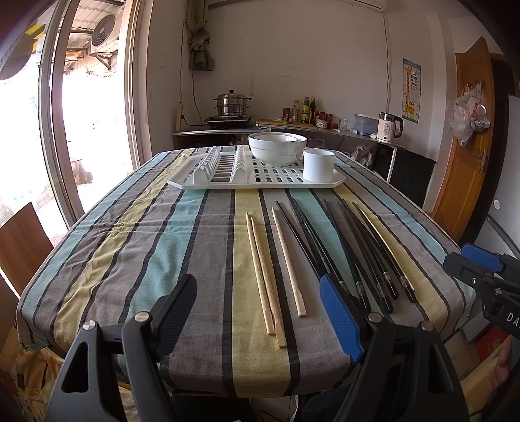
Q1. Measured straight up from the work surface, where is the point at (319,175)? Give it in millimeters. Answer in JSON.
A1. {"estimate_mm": 28}

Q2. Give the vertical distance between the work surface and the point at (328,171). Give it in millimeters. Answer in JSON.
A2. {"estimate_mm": 38}

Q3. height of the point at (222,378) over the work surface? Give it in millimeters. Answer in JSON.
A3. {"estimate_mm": 0}

